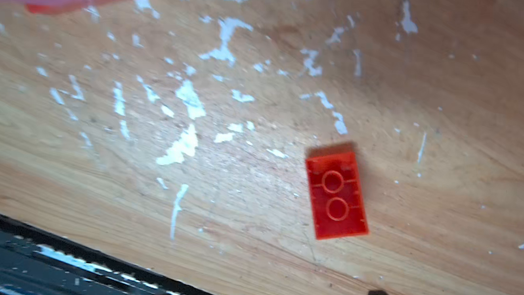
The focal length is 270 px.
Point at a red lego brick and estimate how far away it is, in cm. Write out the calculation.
Pixel: (331, 171)
Edge pixels: (311, 200), (360, 192)
Apparent size = sqrt((360 - 311)^2 + (200 - 192)^2) = 50 px
Actual size ≈ 3.2 cm
Depth = focal length * actual size / apparent size = 270 * 3.2 / 50 = 17.3 cm
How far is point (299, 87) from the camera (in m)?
0.17
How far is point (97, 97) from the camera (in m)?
0.18
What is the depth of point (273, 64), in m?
0.16
